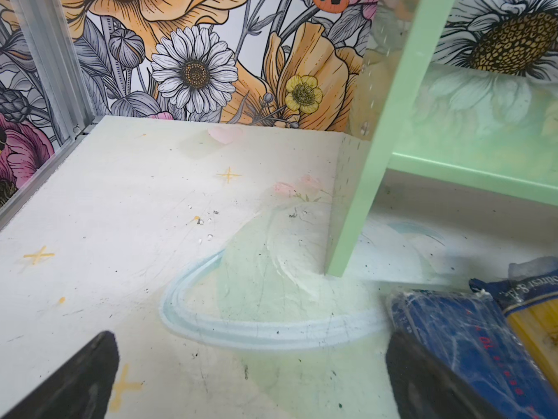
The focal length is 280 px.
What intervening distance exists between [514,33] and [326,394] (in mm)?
487

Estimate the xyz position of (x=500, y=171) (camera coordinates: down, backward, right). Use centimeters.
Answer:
(-2.0, -15.9, 11.7)

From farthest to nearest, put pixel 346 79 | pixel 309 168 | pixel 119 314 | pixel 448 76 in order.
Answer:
pixel 346 79
pixel 309 168
pixel 448 76
pixel 119 314

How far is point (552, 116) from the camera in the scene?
0.220 m

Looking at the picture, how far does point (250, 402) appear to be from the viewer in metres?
0.180

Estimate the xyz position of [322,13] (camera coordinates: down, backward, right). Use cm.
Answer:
(-24.4, -36.1, 5.6)

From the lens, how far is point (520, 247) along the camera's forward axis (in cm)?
31.0

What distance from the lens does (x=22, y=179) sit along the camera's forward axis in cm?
33.4

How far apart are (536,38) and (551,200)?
0.386 m

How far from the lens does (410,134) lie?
0.179m

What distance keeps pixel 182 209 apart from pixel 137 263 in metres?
0.070

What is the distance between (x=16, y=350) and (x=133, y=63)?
0.363 m

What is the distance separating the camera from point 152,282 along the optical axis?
22.4cm

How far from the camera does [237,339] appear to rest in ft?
0.669

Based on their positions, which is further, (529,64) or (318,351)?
(529,64)

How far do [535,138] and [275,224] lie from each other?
0.201 meters

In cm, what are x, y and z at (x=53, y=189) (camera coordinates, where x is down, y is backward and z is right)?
(-2.0, -27.7, -24.4)

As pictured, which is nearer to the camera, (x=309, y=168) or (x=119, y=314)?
(x=119, y=314)

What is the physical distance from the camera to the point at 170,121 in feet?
1.340

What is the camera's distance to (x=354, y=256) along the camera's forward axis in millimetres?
272

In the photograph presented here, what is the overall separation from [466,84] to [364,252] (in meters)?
0.167

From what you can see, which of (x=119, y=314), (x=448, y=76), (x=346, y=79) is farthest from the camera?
(x=346, y=79)

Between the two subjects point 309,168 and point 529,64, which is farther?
point 529,64
